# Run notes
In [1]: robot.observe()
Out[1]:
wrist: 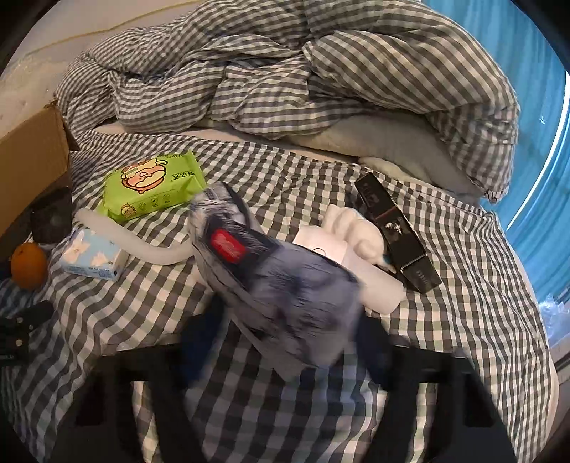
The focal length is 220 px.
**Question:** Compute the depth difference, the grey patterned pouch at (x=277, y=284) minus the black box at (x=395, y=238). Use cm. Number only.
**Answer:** -8.9

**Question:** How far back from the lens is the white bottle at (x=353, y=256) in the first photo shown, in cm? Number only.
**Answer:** 16.3

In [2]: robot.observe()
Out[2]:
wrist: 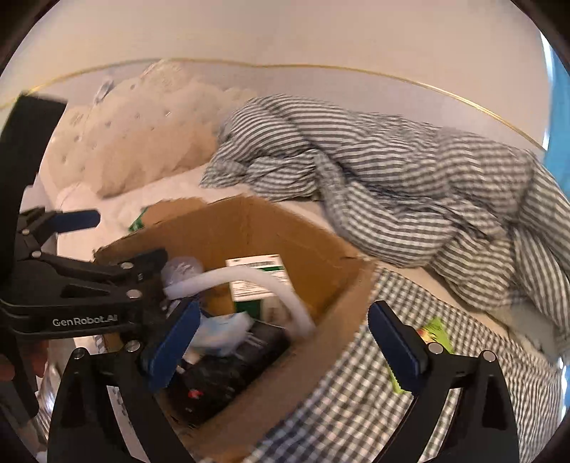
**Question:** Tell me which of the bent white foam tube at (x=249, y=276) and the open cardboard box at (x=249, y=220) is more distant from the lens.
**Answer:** open cardboard box

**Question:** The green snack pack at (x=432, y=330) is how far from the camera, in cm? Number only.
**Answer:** 30.0

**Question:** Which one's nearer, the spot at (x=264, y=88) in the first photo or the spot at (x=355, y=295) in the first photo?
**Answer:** spot at (x=355, y=295) in the first photo

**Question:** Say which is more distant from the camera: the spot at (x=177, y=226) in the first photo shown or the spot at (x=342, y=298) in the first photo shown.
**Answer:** spot at (x=177, y=226) in the first photo shown

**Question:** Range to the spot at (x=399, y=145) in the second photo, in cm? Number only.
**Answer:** 44.7

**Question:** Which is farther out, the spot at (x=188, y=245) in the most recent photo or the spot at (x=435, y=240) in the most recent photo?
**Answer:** spot at (x=435, y=240) in the most recent photo

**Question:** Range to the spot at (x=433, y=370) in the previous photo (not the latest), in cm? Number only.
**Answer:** 5.4

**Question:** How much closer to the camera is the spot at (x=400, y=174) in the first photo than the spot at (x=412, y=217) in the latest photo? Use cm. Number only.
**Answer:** 15.0

